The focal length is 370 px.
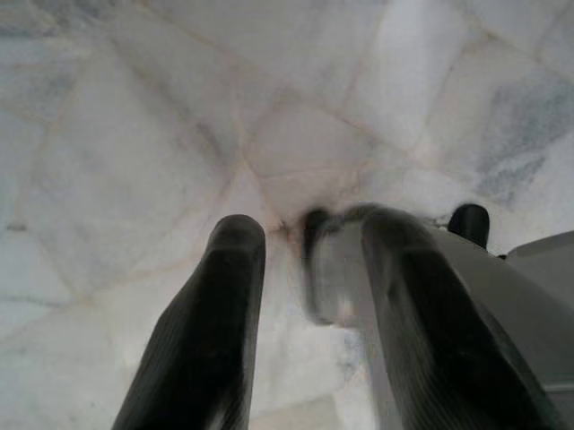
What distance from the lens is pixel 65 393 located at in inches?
25.49

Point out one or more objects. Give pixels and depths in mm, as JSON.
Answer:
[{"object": "white marble floor", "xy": [135, 134], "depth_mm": 621}]

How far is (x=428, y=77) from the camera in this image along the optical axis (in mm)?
639

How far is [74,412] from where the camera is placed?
2.138ft

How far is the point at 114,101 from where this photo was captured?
61.6 centimetres

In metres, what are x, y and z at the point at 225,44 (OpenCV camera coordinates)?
(-0.110, -0.289, 0.620)

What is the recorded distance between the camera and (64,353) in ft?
2.109

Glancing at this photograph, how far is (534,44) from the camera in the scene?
0.641 metres

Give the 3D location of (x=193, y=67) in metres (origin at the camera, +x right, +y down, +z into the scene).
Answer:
(-0.164, -0.248, 0.619)

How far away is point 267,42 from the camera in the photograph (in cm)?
62.4

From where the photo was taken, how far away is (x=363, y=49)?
632mm

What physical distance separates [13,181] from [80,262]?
175 millimetres

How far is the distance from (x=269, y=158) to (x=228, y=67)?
0.168 metres

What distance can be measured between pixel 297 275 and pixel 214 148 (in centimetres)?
26.5

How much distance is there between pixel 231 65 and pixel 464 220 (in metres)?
0.485
